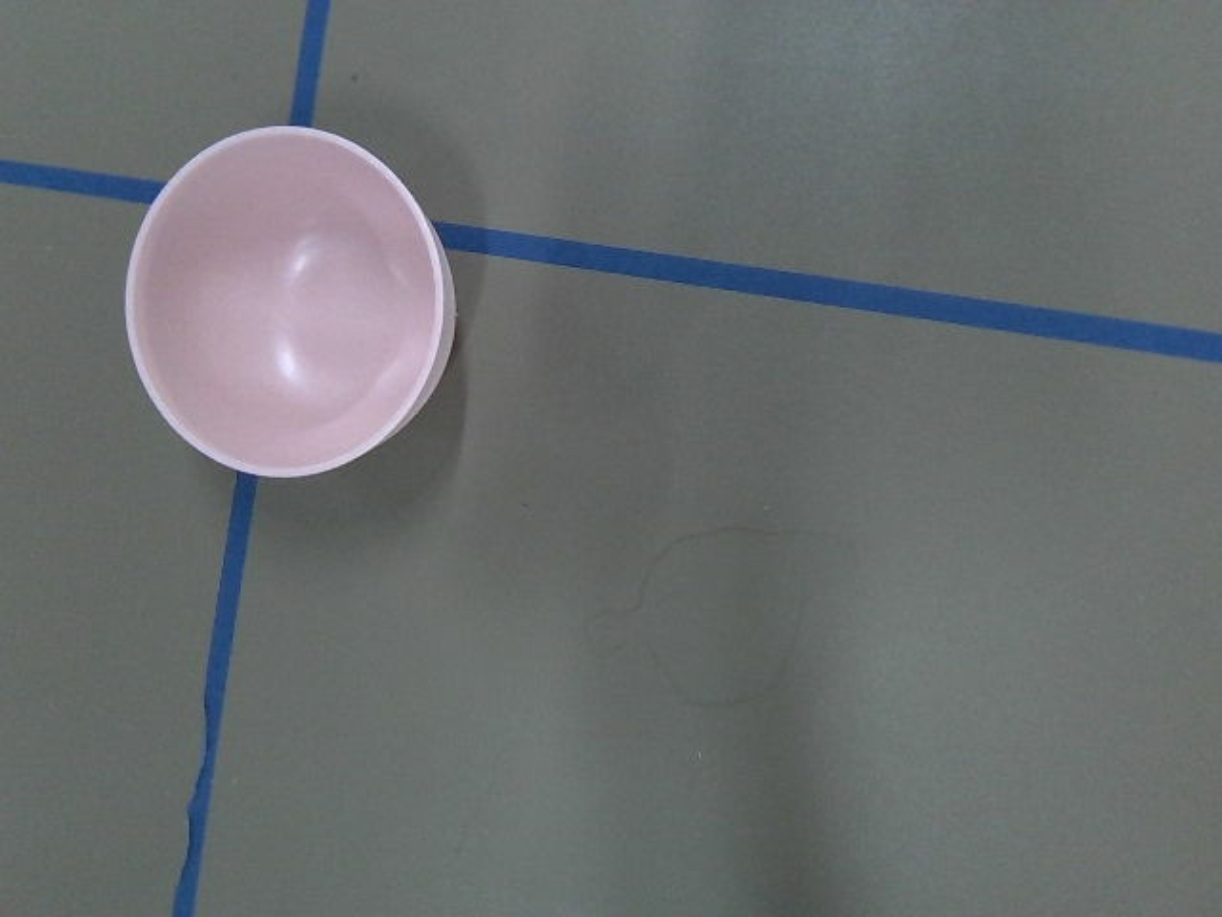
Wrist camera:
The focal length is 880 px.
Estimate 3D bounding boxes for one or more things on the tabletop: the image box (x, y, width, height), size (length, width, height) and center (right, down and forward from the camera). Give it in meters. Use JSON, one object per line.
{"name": "pink bowl", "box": [126, 126, 328, 352], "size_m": [0.116, 0.116, 0.052], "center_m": [-0.113, -0.056, 0.333]}

